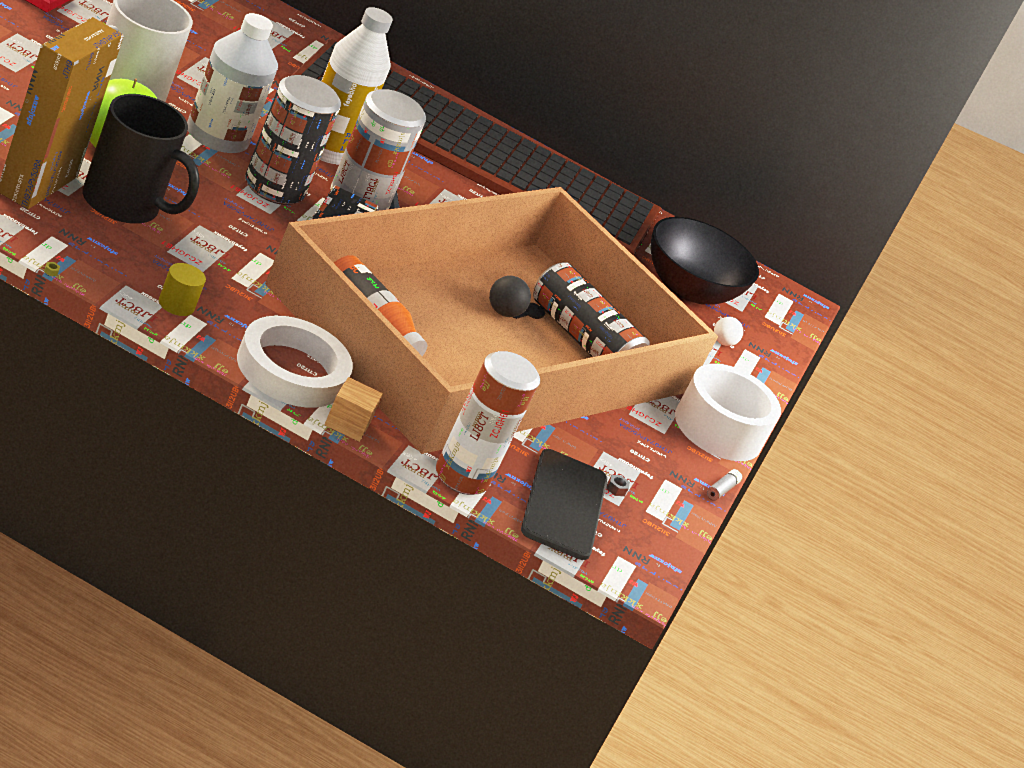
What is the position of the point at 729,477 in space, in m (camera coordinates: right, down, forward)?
(0.214, 0.092, 2.306)

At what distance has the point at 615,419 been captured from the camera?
7.672 ft

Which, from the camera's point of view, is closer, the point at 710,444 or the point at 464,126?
the point at 710,444

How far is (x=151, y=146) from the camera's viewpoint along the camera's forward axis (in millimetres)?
2237

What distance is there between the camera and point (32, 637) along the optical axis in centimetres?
316.3

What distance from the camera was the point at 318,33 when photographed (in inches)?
108.41

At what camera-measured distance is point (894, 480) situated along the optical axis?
432.6cm

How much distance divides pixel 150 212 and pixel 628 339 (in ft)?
1.617

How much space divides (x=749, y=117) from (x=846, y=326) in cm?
212.7

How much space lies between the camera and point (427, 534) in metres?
3.052

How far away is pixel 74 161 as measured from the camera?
2.285m

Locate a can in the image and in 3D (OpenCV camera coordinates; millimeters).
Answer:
(380,147), at (-136, -244, 2413)

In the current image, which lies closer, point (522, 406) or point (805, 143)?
point (522, 406)

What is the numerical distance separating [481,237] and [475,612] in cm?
76.1

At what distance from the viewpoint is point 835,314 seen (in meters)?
2.690

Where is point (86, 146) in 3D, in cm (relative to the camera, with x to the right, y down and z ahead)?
(-41.7, -23.3, 229.3)

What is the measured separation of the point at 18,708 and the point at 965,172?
3176mm

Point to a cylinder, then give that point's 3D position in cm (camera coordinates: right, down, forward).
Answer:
[182, 289], at (-30.7, -8.8, 217.9)

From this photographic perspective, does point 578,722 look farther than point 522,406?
Yes
